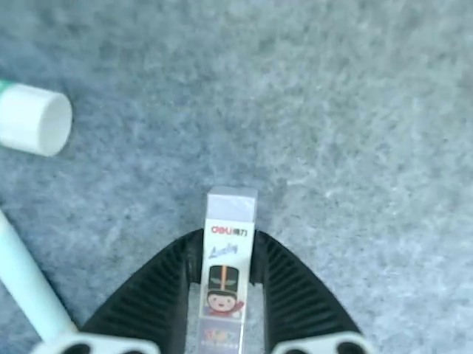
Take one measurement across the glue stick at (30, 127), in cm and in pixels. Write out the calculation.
Actual size ~ 2.0 cm
Edges: (26, 151), (38, 88)
Size in the image = sqrt((38 - 26)**2 + (151 - 88)**2) = 64 px
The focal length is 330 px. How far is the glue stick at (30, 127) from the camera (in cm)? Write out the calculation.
Distance = focal length * actual size / size in the image = 330 * 2.0 / 64 = 10.3 cm
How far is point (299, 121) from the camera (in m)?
0.115
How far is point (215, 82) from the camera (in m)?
0.111
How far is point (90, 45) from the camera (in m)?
0.108
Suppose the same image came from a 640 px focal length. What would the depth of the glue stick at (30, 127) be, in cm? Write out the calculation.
Distance = focal length * actual size / size in the image = 640 * 2.0 / 64 = 20.0 cm
